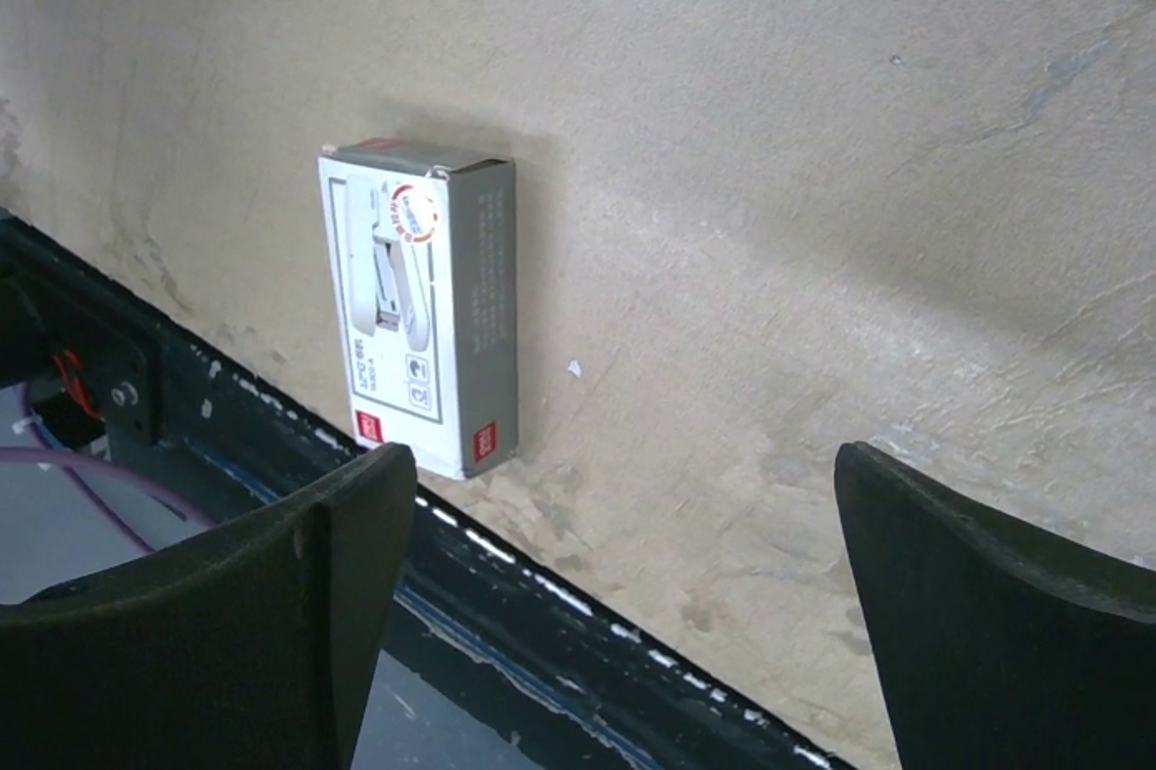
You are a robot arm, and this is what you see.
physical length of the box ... 11 cm
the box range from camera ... 21 cm
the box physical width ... 6 cm
